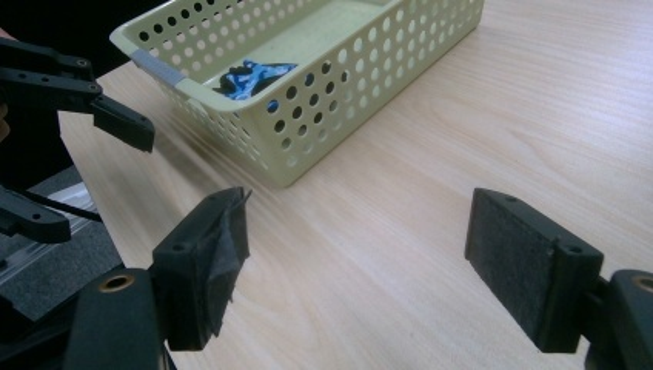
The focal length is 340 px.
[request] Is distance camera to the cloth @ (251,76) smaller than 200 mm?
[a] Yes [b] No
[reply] b
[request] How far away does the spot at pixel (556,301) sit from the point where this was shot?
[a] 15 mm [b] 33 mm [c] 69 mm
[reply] c
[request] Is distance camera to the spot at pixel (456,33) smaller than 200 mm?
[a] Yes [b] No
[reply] b
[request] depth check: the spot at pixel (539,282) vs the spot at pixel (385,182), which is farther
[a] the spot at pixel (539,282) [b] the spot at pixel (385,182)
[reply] b
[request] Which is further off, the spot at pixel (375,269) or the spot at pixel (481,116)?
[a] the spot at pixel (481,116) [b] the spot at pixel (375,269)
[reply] a
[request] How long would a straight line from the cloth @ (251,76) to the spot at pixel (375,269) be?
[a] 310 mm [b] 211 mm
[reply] b
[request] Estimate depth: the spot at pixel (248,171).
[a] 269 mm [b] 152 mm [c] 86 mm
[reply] a
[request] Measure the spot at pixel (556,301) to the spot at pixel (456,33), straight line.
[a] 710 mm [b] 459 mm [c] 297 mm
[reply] c
